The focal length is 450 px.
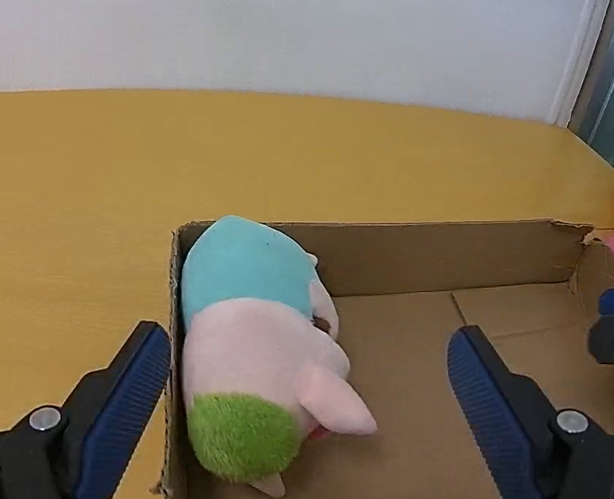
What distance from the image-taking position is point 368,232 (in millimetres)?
377

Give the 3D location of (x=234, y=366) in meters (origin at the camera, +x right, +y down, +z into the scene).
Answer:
(-0.038, 0.062, 0.230)

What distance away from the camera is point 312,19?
69.3 centimetres

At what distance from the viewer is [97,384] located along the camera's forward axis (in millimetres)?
88

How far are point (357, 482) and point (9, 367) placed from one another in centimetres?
27.6

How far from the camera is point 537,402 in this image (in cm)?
8.3

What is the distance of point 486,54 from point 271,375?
0.809 meters

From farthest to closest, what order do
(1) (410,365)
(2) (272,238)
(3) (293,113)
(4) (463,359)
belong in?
(3) (293,113) > (1) (410,365) > (2) (272,238) > (4) (463,359)

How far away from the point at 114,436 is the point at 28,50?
2.613ft

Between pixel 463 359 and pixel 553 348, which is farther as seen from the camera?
pixel 553 348

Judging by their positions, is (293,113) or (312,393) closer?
(312,393)

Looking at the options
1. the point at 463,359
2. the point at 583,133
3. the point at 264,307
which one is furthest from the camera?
the point at 583,133

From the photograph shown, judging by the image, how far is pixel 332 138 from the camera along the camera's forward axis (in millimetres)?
656

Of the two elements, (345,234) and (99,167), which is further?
(99,167)

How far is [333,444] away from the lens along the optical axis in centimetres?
29.6

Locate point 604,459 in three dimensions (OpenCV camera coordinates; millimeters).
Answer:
(54, 40, 63)

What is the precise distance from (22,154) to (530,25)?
0.942m

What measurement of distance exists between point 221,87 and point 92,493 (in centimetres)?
76.5

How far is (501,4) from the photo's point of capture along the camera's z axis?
28.11 inches

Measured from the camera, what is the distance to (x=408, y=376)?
0.351 meters

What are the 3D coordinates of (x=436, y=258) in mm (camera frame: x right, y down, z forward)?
(121, 10, 409)

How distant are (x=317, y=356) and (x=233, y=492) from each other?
0.365 feet

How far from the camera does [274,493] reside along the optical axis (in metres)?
0.260
